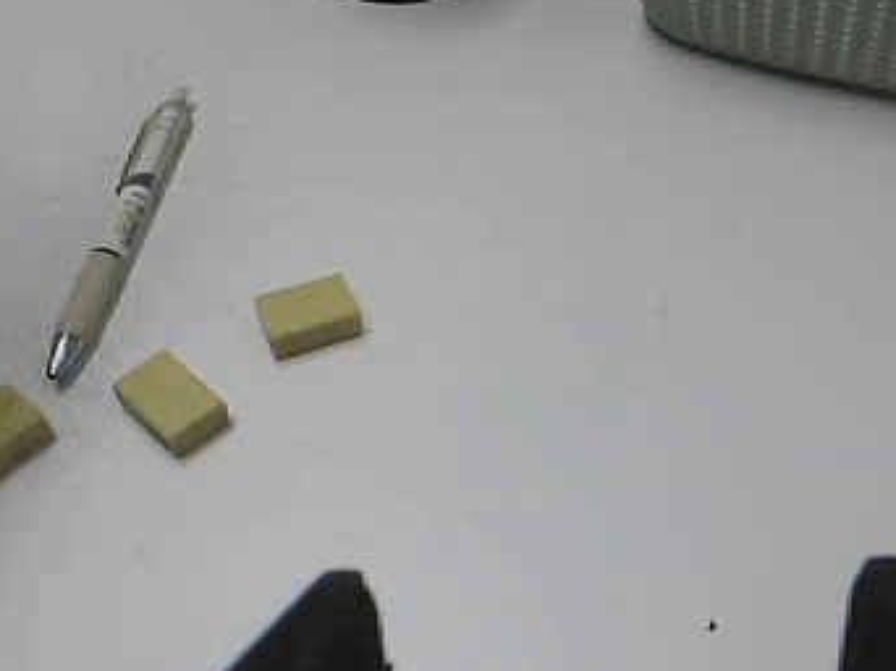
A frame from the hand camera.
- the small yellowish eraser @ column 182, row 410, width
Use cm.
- 2.0 cm
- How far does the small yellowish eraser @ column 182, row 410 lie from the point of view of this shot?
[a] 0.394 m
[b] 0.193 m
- a
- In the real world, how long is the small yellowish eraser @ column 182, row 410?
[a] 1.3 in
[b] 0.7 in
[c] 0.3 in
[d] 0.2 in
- a
